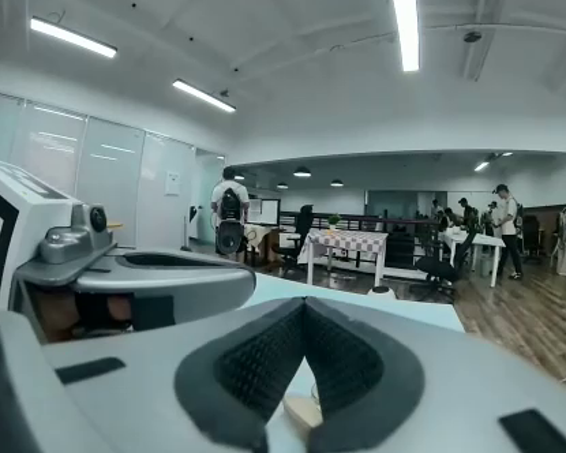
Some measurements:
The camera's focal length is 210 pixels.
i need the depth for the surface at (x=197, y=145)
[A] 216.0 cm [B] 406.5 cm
B
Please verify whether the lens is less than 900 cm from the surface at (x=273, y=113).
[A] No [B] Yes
B
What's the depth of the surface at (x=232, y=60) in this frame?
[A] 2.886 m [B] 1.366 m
A
